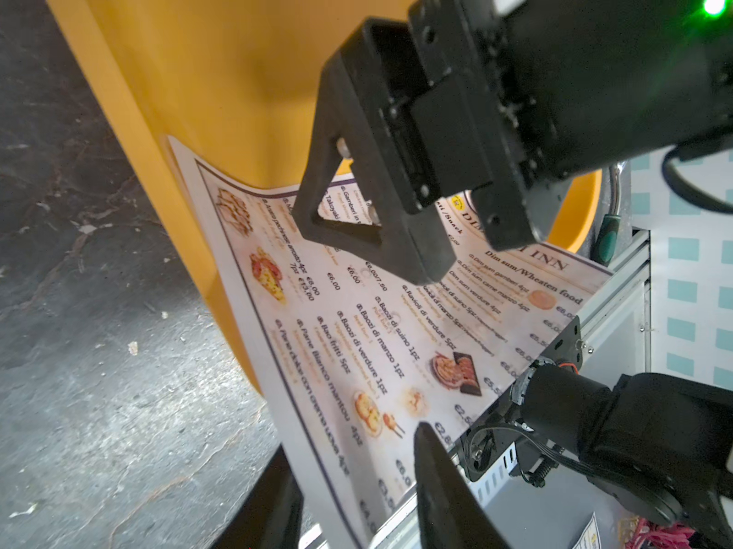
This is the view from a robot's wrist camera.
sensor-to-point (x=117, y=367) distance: 14 cm.
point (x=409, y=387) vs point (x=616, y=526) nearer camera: Point (x=409, y=387).
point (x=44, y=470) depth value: 13 cm.
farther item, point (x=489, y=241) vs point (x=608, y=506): Point (x=608, y=506).
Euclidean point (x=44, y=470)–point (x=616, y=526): 74 cm.
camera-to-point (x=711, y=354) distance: 45 cm.
